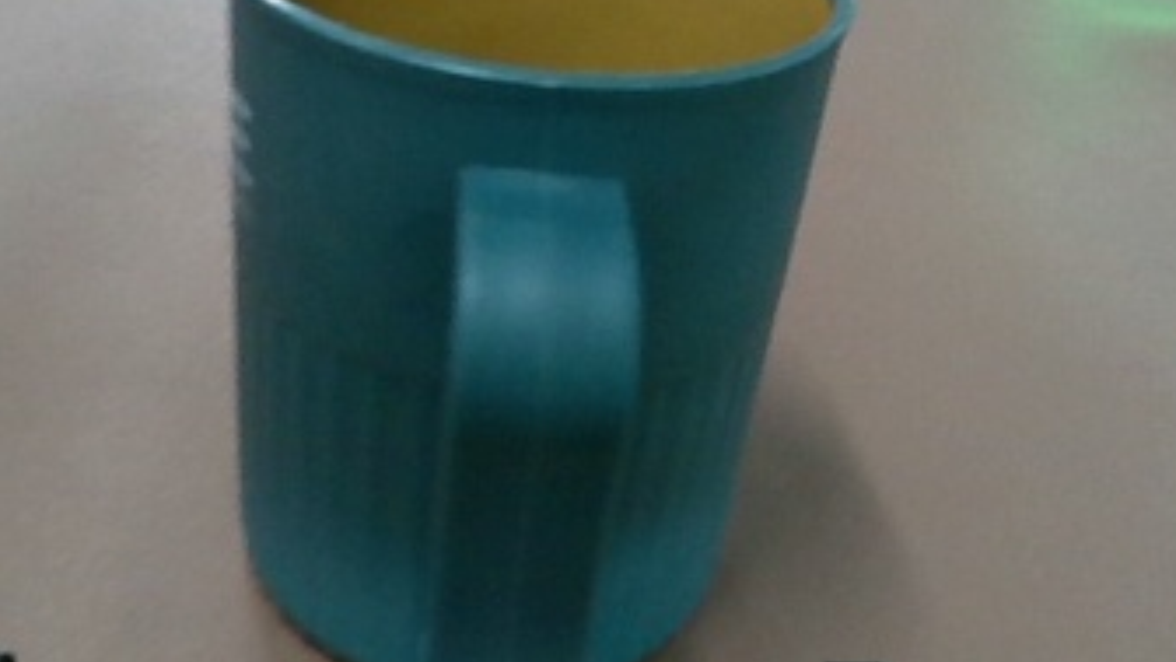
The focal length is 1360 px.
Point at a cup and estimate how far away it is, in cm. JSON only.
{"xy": [526, 96], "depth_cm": 14.2}
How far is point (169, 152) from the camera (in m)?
0.317
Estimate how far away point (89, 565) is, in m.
0.199
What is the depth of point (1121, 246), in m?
0.324
